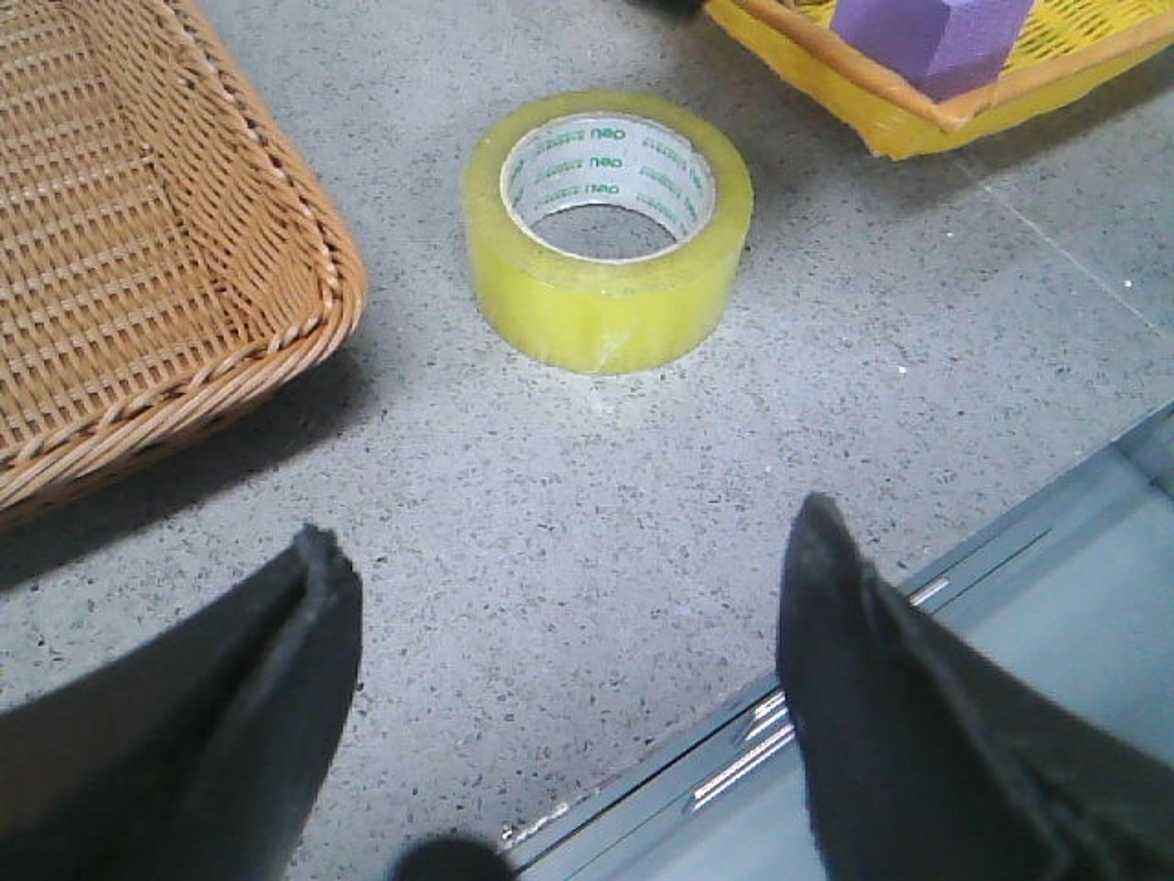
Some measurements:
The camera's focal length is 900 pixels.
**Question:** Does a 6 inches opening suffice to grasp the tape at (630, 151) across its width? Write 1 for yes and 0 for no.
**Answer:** 1

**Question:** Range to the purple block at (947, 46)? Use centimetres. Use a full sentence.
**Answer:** In camera coordinates, the purple block at (947, 46) has a depth of 38.3 centimetres.

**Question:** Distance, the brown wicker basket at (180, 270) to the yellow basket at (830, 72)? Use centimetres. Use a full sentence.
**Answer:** The segment joining the brown wicker basket at (180, 270) and the yellow basket at (830, 72) has a length of 27.3 centimetres.

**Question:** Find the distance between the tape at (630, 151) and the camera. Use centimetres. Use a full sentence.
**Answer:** The tape at (630, 151) lies at roughly 37.9 centimetres from the camera.

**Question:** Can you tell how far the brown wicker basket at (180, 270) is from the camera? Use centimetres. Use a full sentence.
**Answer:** The z-distance from the camera to the brown wicker basket at (180, 270) is 35.3 centimetres.

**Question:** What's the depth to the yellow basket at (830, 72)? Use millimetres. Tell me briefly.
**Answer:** The depth of the yellow basket at (830, 72) is 374 millimetres.

